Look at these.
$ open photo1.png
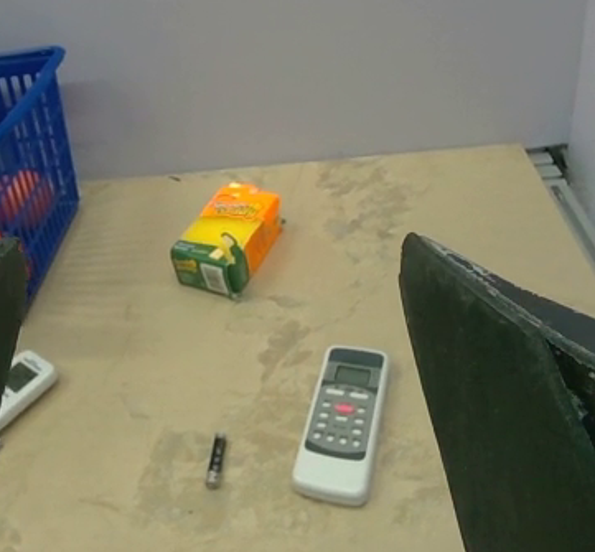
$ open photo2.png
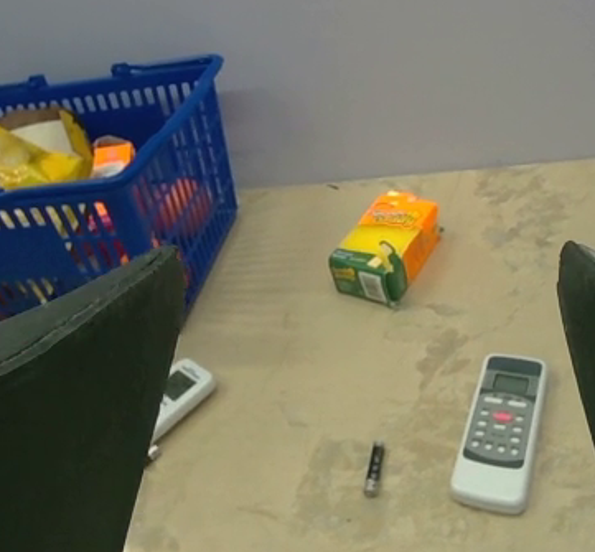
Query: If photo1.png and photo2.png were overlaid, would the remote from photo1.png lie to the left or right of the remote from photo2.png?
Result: left
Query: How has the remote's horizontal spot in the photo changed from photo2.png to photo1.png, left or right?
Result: left
